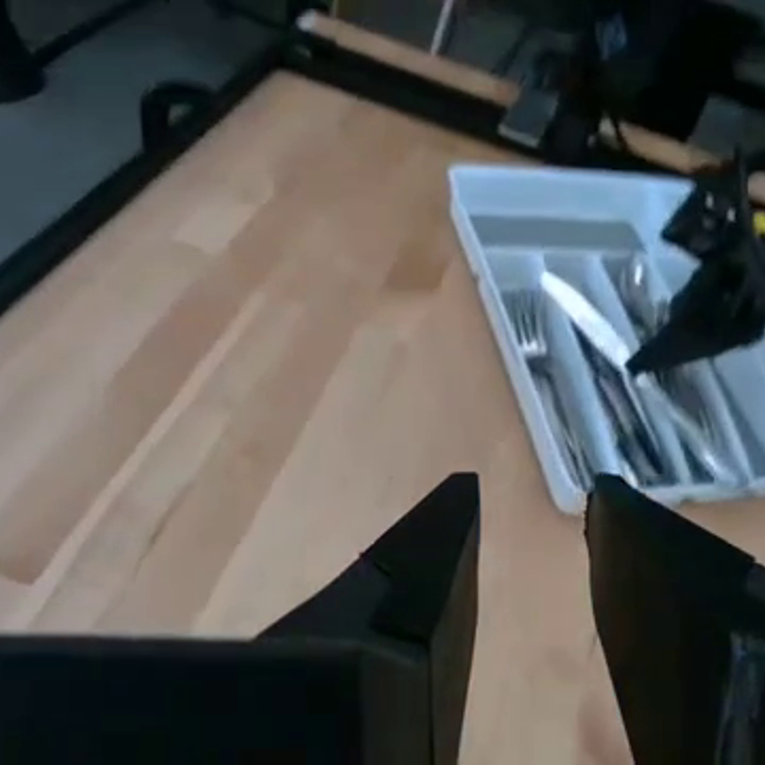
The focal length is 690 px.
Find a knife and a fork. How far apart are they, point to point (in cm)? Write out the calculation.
Knife: at (596, 328), depth ≈ 62.1 cm
Fork: at (523, 298), depth ≈ 63.3 cm
Gap in the image plane ≈ 7.0 cm
Depth gap = 63.3 - 62.1 = 1.2 cm
Total distance = √(gap in the image plane² + depth gap²) = √(7.0² + 1.2²) = 7.1 cm
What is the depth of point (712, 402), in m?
0.590
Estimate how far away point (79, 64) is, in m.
2.305
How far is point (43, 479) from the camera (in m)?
0.439
